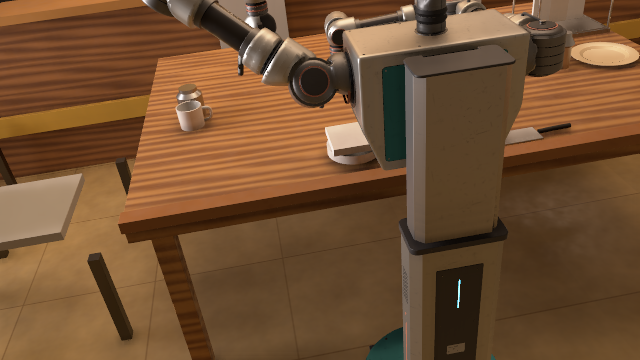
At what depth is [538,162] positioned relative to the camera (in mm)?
1796

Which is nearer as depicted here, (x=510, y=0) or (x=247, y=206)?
(x=247, y=206)

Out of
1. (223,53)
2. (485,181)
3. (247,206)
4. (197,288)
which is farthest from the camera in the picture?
(223,53)

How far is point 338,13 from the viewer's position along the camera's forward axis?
1.655m

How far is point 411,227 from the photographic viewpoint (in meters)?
1.239

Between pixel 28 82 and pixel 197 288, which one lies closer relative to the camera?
pixel 197 288

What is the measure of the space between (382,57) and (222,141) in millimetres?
1052

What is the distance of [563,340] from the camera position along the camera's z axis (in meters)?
2.101

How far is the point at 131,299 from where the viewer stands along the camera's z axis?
8.246 ft

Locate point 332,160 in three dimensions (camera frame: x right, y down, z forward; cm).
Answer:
(4.1, -6.4, 184.6)

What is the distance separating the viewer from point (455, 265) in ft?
4.093

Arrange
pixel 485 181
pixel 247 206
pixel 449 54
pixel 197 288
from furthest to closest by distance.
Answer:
pixel 197 288
pixel 247 206
pixel 485 181
pixel 449 54

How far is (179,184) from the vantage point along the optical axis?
1815mm

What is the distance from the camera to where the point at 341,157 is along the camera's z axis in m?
1.783

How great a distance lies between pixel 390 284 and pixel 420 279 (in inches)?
47.18

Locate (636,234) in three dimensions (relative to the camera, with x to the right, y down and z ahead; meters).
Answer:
(1.442, 0.248, 2.544)

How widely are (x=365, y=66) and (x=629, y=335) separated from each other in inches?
65.54

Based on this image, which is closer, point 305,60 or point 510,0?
point 305,60

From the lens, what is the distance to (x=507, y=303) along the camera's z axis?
7.476ft

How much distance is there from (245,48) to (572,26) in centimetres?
197.6

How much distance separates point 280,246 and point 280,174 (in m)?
0.978

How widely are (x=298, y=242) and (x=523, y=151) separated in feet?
4.257

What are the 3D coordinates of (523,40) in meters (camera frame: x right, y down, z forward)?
(0.409, -0.280, 1.122)
